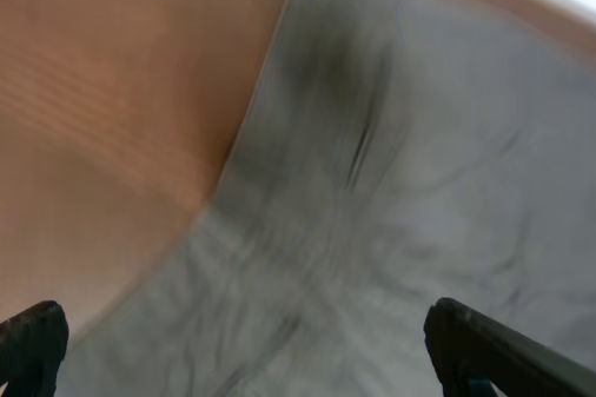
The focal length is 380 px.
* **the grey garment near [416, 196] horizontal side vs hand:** right
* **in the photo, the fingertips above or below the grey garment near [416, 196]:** below
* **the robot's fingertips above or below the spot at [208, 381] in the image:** above
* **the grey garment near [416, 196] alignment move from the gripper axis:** 15 centimetres to the right; 8 centimetres down
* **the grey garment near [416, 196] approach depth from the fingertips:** 23 centimetres
